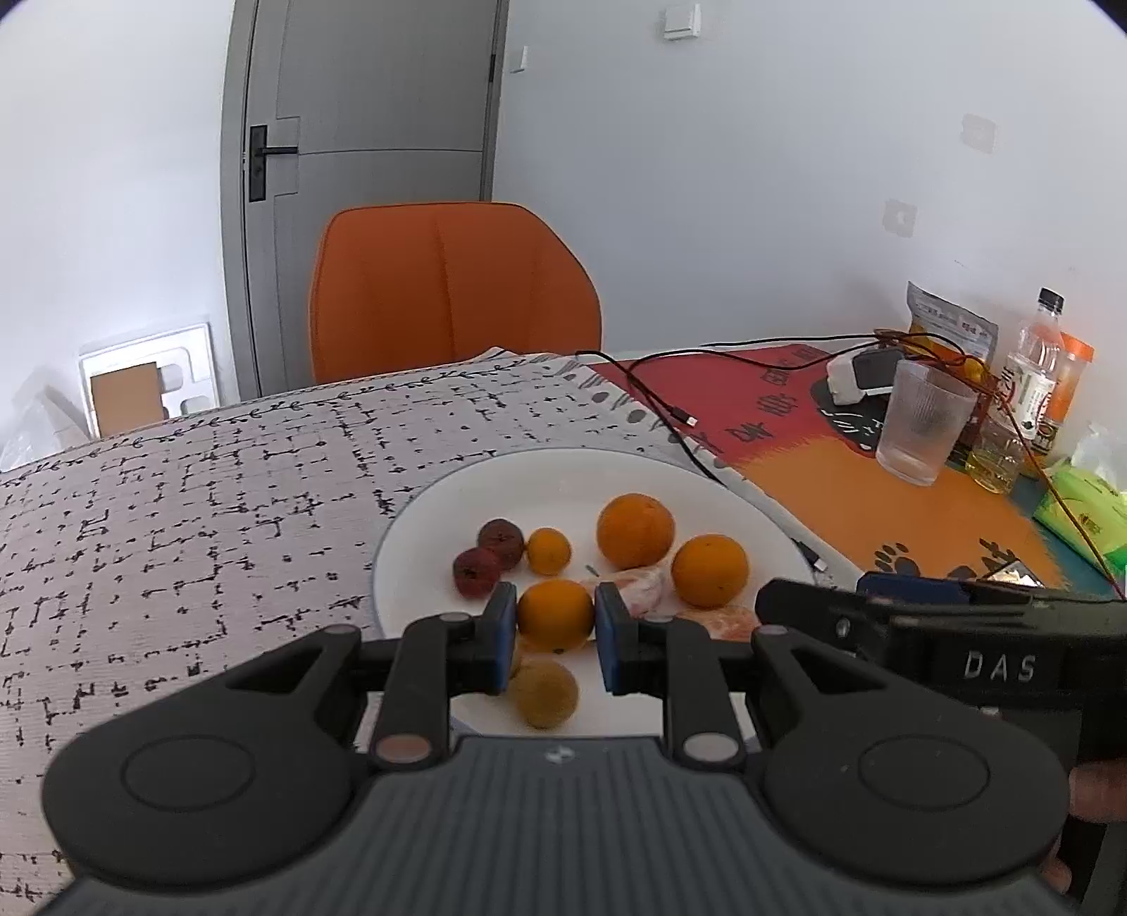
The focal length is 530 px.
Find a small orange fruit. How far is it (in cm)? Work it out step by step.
Position in the image: (555, 614)
Edge pixels: (555, 578), (555, 651)
Apparent size = 651 - 578 = 73 px
Real size ≈ 1.9 cm
Distance = focal length * real size / apparent size = 530 * 1.9 / 73 = 13.8 cm
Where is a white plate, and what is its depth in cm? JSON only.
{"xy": [437, 508], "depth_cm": 26.0}
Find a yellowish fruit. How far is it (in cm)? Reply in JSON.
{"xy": [544, 691], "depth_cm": 18.6}
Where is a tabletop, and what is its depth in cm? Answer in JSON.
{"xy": [177, 508], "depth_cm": 27.4}
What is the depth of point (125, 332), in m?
1.124
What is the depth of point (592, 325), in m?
0.825
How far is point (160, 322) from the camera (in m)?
1.184
